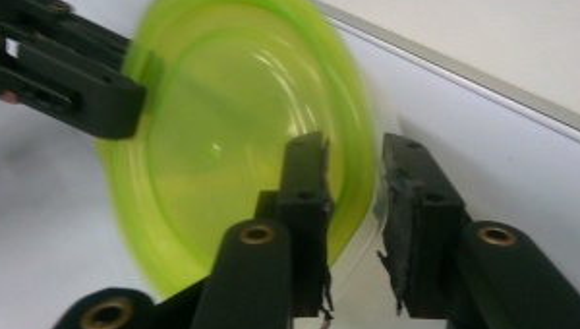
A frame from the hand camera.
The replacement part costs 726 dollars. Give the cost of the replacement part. 726 dollars
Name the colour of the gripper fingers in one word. Black
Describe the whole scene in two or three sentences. A black gripper reaches in from the bottom of the view, with its fingers at the edge of a clear container that has a round, translucent yellow-green lid. Another black gripper-like part touches or overlaps the lid from the upper left. The background is a plain pale surface with a lighter strip along the upper right.
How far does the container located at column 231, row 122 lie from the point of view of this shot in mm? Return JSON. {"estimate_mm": 131}
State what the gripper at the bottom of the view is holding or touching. The edge of a lidded container
